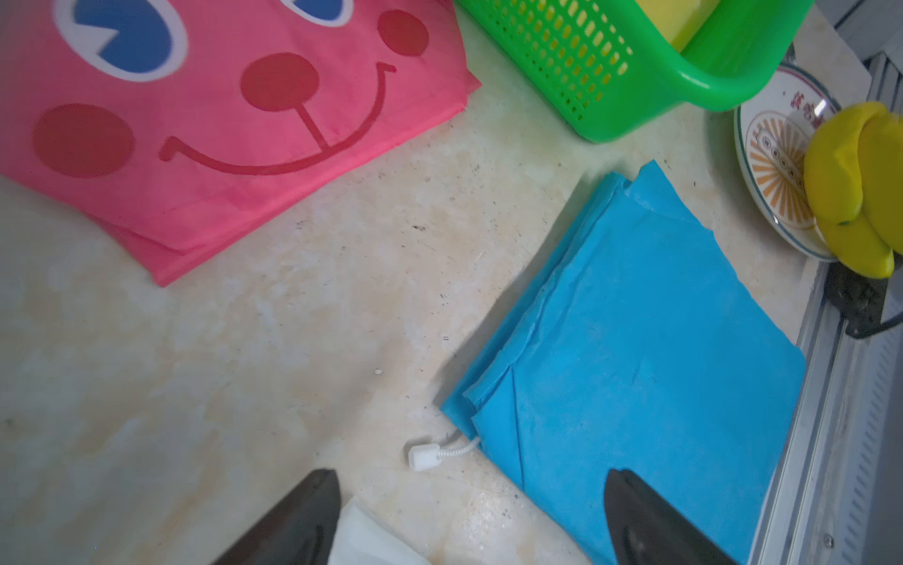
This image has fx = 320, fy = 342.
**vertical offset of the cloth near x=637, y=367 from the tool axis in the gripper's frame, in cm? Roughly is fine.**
down 5

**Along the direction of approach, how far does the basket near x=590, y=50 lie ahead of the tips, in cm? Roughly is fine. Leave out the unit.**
17

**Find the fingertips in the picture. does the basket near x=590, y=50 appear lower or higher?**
higher

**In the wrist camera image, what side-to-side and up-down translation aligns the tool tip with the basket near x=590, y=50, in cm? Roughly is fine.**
right 8, then up 13

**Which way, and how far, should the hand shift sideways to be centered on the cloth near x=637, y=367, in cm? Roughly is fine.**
right 12

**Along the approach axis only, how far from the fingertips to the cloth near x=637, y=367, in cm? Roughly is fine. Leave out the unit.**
11

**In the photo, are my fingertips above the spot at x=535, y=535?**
yes

